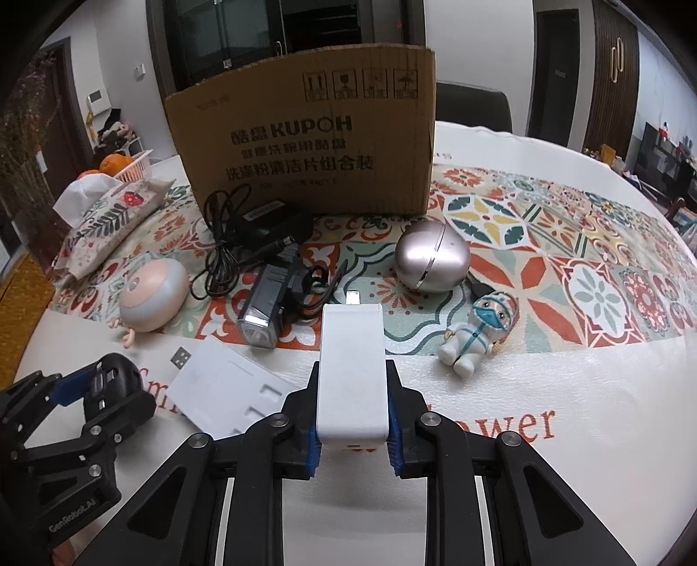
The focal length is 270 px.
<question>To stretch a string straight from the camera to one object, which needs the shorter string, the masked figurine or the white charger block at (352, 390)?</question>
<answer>The white charger block</answer>
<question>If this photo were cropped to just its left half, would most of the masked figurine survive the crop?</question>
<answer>No</answer>
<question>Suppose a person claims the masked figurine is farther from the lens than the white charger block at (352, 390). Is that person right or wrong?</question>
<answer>Right</answer>
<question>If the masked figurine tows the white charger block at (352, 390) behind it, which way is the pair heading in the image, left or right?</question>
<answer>Right</answer>
